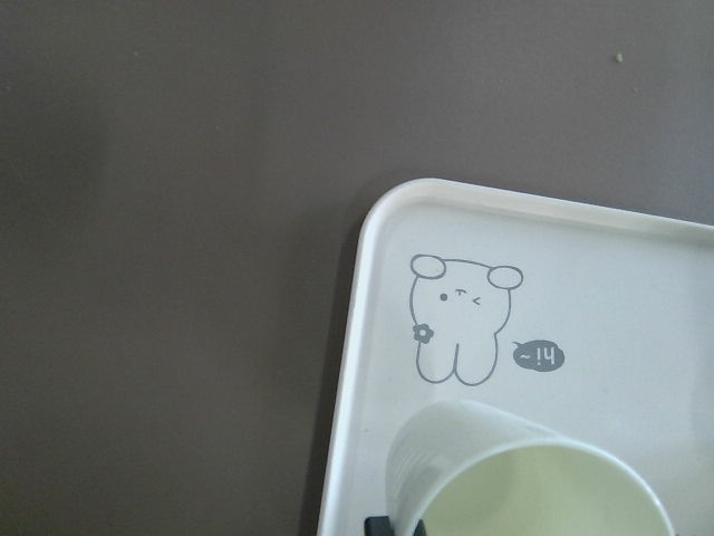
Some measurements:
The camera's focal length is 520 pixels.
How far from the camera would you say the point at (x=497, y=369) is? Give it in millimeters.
Approx. 256 millimeters.
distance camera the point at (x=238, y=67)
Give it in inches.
Approx. 9.4 inches.
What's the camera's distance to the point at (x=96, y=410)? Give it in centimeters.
Approx. 22.6 centimeters.
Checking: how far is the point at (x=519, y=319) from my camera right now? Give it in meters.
Approx. 0.259 meters.
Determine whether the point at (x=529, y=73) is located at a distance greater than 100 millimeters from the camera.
Yes.
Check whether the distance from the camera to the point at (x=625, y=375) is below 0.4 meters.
Yes.
